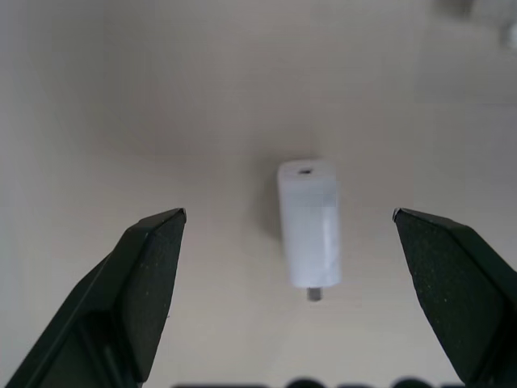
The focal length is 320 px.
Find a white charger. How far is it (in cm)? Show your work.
Location: (308, 222)
Edge pixels: (282, 232), (340, 227)
Size in pixels = √((340 − 282)² + (232 − 227)²) = 58 px
Physical size ≈ 2.4 cm
Distance from the camera = focal length × physical size / size in pixels = 320 × 2.4 / 58 = 13.2 cm
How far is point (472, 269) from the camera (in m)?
0.066
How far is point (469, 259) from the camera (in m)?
0.067
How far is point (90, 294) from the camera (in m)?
0.061
